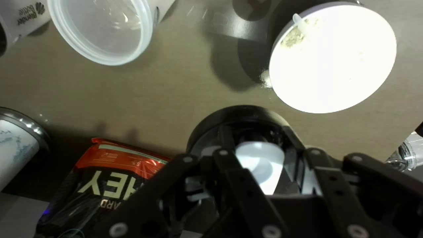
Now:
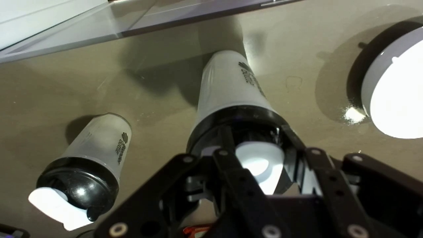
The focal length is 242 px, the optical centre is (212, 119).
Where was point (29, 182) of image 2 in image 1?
out of view
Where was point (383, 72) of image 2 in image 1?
[288, 30]
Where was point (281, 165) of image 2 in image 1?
moved
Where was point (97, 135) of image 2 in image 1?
out of view
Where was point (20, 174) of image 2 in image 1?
out of view
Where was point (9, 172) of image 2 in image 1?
out of view
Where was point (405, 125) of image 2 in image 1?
[299, 97]
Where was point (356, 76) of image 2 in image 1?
hidden
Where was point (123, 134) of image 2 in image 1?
[43, 7]
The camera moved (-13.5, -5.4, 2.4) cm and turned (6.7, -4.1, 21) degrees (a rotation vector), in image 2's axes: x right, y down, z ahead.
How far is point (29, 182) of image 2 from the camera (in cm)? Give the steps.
Match in image 1: out of view, so can't triangulate
Depth by eye ≈ 50.7 cm
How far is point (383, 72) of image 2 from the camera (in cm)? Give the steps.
Match in image 1: (288, 30)
Lens distortion: small
Corrected for the turn = (288, 30) rotated by (-6.7, 4.1, -21) degrees = (272, 35)
Shift in x = 272 - 383 = -111 px
Pixels from centre = 272 - 212 = 60 px
Depth = (focal length * move right - pixels from centre * move ahead) / shift = (242 * (-13.5) - 60 * 2.4) / (-111) = (-3267 - 144) / (-111) = -3411 / (-111) = 30.7 cm
